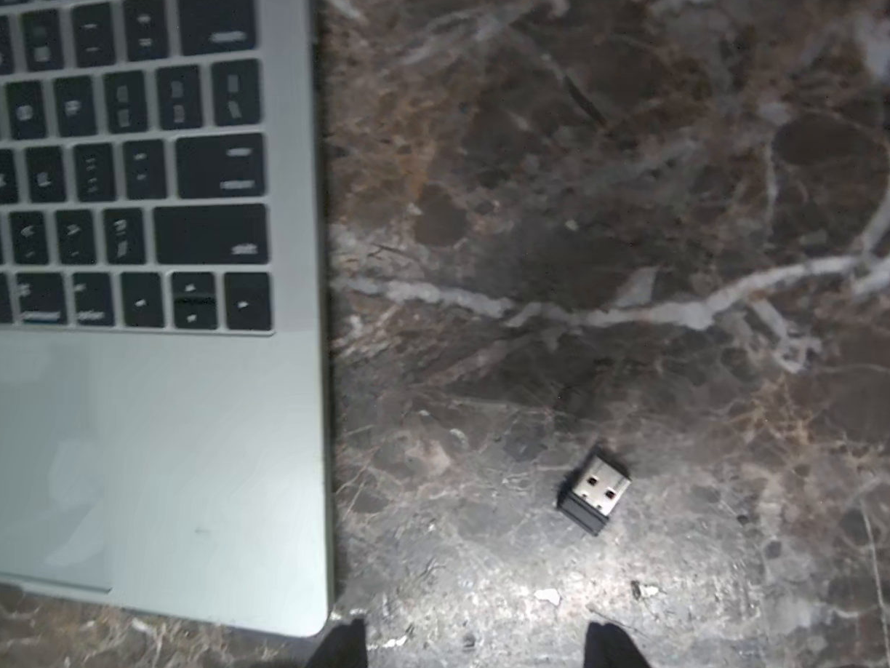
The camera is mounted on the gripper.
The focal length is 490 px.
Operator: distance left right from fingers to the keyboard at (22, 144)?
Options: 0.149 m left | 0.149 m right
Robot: 0.149 m left
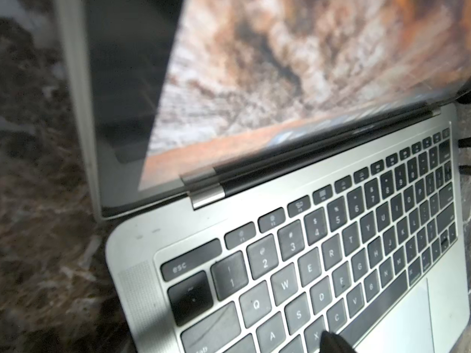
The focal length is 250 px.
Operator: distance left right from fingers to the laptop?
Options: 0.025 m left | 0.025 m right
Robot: 0.025 m right
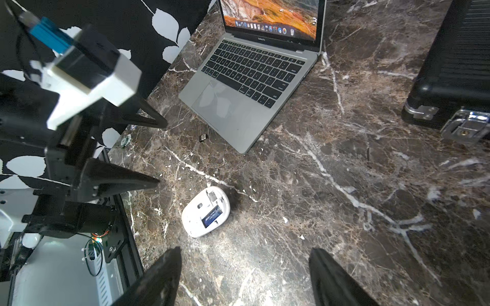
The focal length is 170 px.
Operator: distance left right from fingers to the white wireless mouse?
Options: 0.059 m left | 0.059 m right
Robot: 0.059 m left
